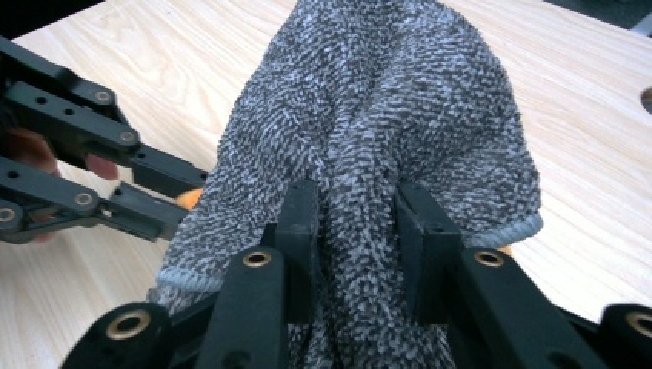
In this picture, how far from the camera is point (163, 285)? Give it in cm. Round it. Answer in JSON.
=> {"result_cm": 9}
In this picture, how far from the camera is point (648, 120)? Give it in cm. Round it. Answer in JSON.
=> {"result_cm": 27}
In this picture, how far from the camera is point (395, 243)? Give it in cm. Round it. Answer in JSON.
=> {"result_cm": 9}
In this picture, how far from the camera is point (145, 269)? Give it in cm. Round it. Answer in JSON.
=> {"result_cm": 22}
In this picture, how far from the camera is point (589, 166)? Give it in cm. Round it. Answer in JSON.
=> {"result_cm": 24}
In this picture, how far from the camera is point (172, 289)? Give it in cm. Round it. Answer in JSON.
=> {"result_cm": 9}
